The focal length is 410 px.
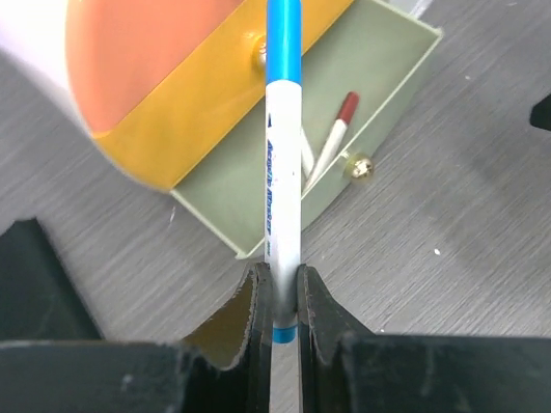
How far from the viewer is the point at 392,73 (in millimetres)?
330

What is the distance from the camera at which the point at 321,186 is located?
28.5cm

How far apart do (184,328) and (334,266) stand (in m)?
0.14

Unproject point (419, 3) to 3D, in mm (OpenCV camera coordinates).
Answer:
(137, -193, 386)

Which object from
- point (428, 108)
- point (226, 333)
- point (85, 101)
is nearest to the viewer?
point (226, 333)

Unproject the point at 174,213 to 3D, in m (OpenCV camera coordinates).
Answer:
(-0.094, 0.007, 0.387)

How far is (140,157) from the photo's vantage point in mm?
244

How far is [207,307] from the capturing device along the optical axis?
1.161 feet

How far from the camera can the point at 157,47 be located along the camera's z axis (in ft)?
0.67

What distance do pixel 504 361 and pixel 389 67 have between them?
33.1 cm

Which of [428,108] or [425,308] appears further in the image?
[428,108]

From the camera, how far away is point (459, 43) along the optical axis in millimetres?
393

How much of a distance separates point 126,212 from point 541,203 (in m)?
0.37

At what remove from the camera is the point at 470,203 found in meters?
0.34

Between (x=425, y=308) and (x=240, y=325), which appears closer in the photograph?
(x=240, y=325)

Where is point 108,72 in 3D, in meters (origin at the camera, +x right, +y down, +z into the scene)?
(-0.077, -0.062, 0.192)

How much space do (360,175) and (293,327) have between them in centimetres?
18.7

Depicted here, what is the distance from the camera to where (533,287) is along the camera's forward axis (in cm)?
31.3

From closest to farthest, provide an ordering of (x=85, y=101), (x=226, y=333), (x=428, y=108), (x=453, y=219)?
(x=226, y=333) < (x=85, y=101) < (x=453, y=219) < (x=428, y=108)

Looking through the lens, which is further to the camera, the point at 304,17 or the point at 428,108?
the point at 428,108

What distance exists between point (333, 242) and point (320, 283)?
0.24 m

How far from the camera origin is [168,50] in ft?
0.69
